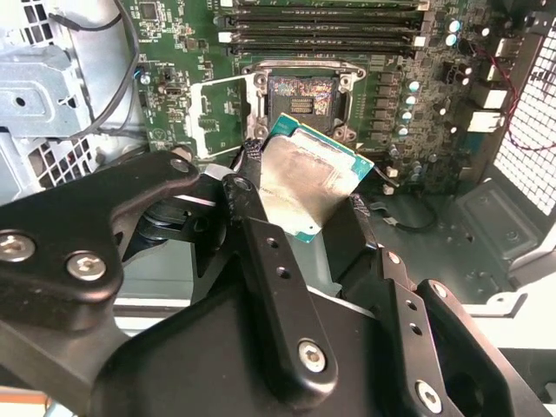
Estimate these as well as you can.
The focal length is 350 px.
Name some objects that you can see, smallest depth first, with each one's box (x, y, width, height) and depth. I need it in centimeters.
1. black cable: [67, 0, 73, 140], 24.9 cm
2. red thin wire: [475, 47, 81, 105], 26.2 cm
3. black cable: [49, 13, 73, 19], 26.9 cm
4. green motherboard: [127, 0, 365, 192], 28.3 cm
5. black cable: [369, 195, 70, 38], 32.4 cm
6. black cable: [97, 80, 40, 56], 33.6 cm

